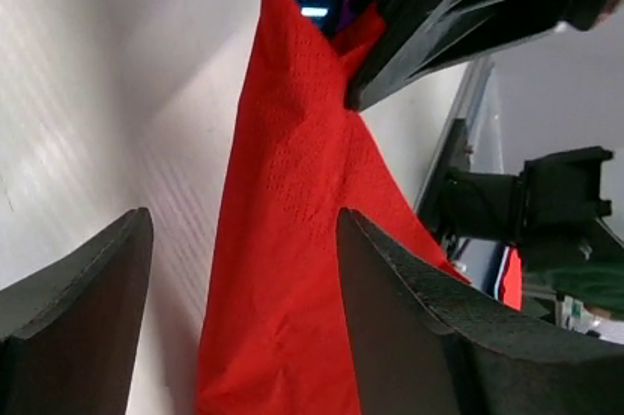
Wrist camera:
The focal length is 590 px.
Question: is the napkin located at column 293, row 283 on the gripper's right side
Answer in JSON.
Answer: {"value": true}

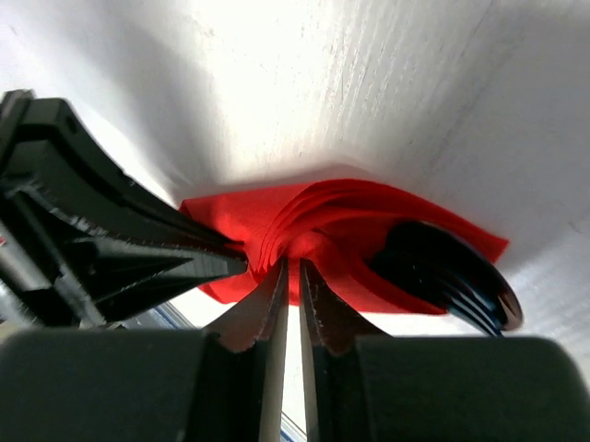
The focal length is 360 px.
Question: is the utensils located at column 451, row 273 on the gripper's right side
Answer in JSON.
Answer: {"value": true}

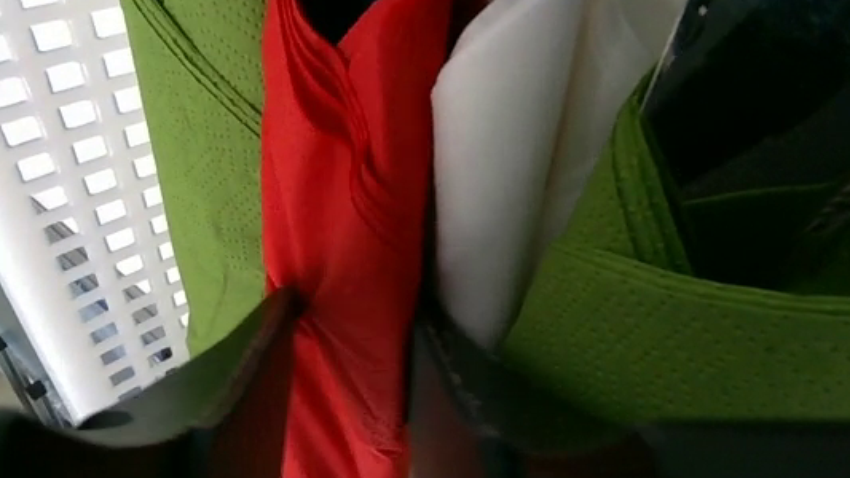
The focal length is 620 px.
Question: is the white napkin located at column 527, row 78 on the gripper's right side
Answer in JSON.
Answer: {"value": true}

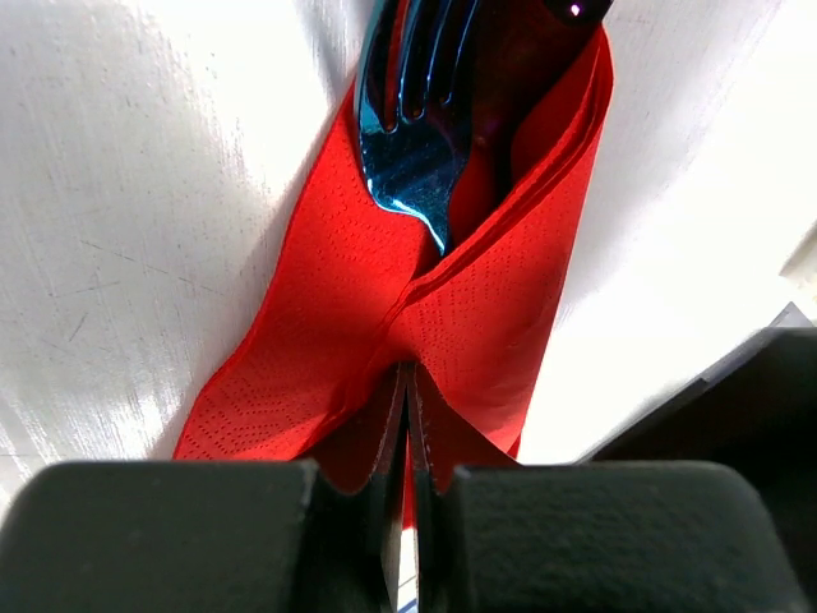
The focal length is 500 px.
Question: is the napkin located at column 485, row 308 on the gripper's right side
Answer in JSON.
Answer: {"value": true}

